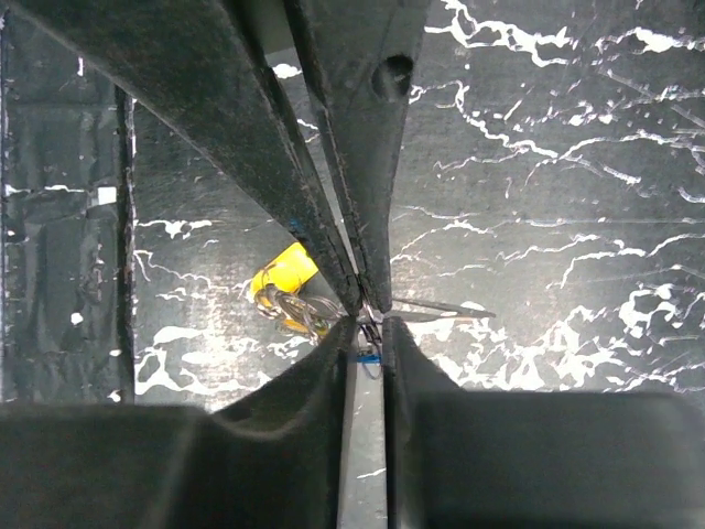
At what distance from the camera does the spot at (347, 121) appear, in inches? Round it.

~3in

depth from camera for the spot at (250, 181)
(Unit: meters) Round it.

~0.10m

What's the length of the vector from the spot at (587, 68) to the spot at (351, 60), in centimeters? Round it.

~30cm

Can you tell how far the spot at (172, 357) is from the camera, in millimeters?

~292mm

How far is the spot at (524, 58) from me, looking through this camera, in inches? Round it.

~12in

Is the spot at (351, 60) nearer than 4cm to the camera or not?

no

